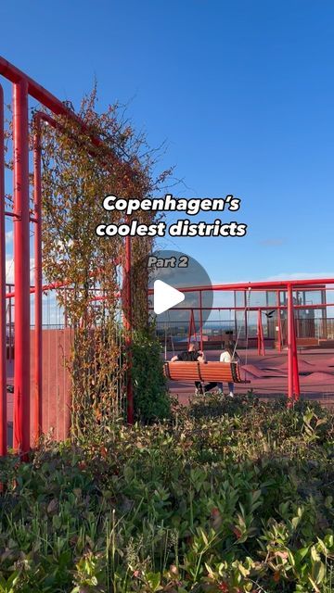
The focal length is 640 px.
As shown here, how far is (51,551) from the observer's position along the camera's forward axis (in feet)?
8.08

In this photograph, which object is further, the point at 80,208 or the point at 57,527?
the point at 80,208

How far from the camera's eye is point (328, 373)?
13.5 metres

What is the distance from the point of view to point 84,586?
2.07m

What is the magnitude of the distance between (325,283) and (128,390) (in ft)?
8.53

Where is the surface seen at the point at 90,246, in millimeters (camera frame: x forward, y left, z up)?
(5340, 640, 415)

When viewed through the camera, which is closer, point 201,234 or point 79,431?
point 79,431

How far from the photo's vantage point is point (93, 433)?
16.3 ft

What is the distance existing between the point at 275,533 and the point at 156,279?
4.84 m

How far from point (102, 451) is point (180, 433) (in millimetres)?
934

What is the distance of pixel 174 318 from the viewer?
19344 mm

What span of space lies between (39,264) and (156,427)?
156 cm

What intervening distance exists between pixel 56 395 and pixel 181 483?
8.24 ft

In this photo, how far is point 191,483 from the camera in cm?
318

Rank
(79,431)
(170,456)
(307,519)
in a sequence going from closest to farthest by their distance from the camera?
(307,519) → (170,456) → (79,431)

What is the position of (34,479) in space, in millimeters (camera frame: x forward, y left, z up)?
(3355, 695, -963)

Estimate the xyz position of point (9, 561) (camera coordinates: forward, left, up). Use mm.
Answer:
(2250, 554, -933)

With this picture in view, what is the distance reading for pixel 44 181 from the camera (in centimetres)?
529

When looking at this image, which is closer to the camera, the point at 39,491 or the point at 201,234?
the point at 39,491

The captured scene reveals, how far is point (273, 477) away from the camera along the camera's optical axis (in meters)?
3.39

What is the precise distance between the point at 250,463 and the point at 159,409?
8.92 feet

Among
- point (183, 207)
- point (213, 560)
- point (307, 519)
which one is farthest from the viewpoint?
point (183, 207)

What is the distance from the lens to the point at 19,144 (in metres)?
4.29
